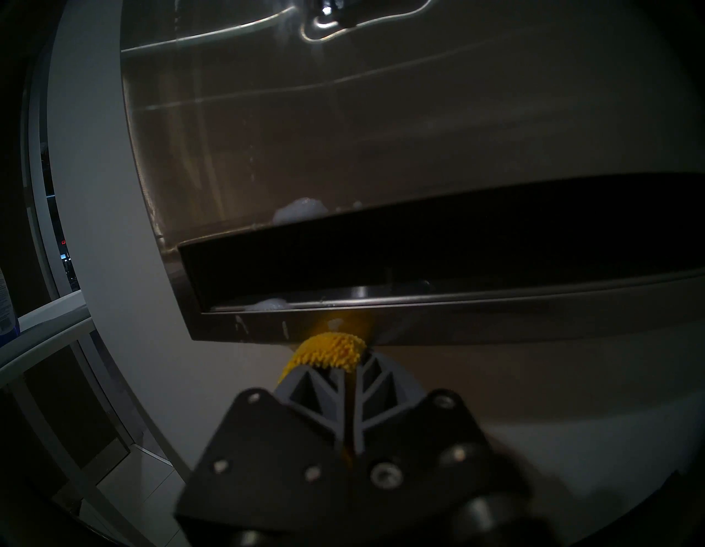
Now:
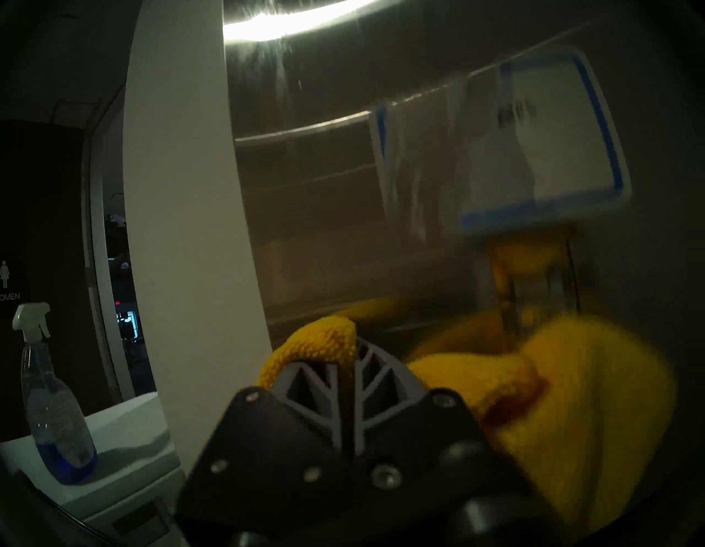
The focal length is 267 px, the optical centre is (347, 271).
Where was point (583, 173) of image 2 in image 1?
out of view
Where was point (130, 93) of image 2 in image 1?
out of view
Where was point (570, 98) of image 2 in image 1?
out of view
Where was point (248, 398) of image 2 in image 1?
on the gripper
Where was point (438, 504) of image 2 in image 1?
on the gripper
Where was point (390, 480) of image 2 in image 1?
on the gripper
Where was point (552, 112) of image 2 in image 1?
out of view
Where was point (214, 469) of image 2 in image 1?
on the gripper
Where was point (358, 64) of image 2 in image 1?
out of view
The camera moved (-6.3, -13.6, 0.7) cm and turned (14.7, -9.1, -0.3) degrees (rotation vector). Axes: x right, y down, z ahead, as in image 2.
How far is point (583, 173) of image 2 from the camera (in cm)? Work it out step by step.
Match in image 1: out of view, so can't triangulate
Estimated depth ≈ 6.8 cm
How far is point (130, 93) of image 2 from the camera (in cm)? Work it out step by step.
Match in image 1: out of view, so can't triangulate
Estimated depth ≈ 31.1 cm
